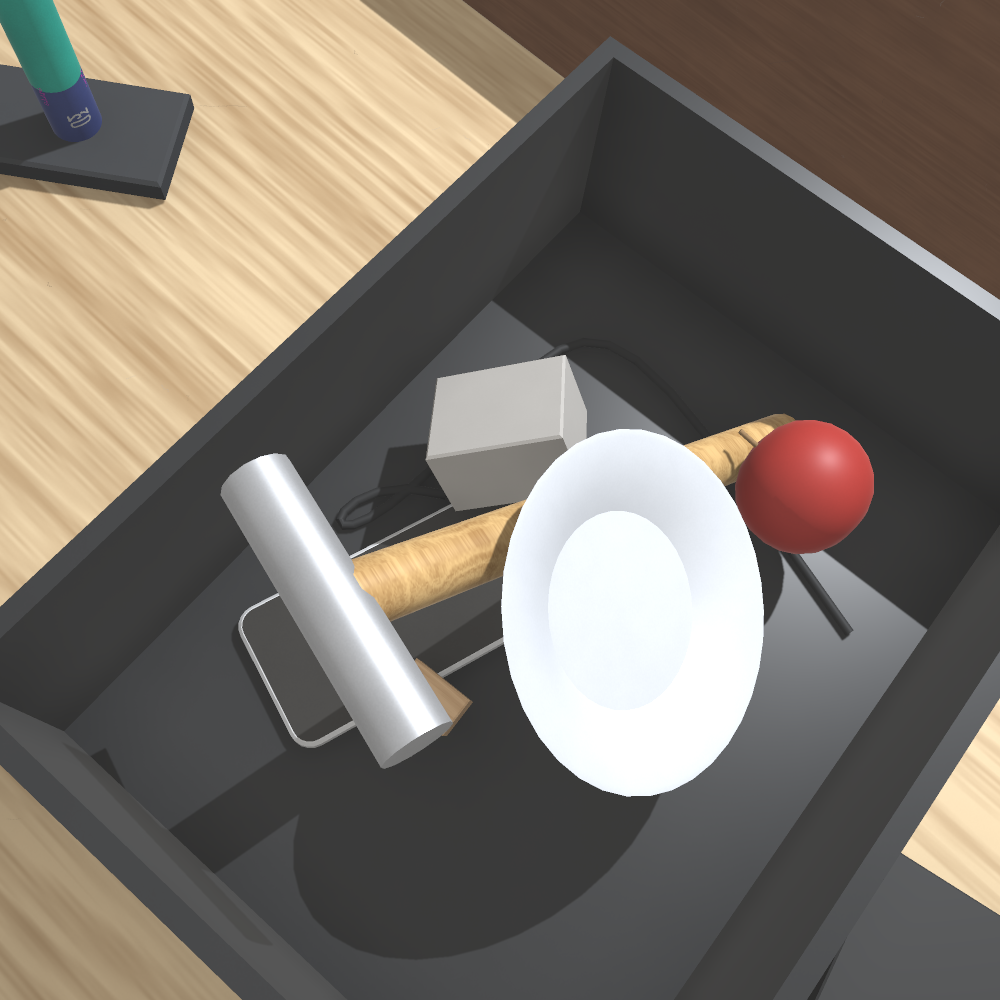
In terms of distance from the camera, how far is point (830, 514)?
0.449 metres

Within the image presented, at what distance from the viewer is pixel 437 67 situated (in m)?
0.628

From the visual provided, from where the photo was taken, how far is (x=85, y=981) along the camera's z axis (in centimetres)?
44.2

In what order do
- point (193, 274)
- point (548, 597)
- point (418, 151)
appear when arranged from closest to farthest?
point (548, 597) → point (193, 274) → point (418, 151)

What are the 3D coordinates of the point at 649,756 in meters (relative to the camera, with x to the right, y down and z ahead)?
(0.058, 0.100, 0.408)

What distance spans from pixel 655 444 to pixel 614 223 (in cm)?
20.5

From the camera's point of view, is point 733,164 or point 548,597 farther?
point 733,164

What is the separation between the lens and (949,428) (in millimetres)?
519

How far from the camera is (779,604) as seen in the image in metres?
0.518

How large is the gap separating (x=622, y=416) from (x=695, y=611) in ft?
0.462

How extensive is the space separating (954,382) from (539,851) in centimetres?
29.1

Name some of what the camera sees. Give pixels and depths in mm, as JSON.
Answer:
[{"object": "hammer", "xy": [390, 586], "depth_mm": 353}, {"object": "block", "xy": [502, 430], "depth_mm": 469}]

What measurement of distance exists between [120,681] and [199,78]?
35.7 centimetres

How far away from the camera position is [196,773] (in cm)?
47.2

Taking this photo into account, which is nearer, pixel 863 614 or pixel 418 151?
pixel 863 614

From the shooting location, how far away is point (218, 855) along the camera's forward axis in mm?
460

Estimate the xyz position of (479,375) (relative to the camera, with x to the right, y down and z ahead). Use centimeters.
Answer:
(-1.0, -5.9, 49.5)

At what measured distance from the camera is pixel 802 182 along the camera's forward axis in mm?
466
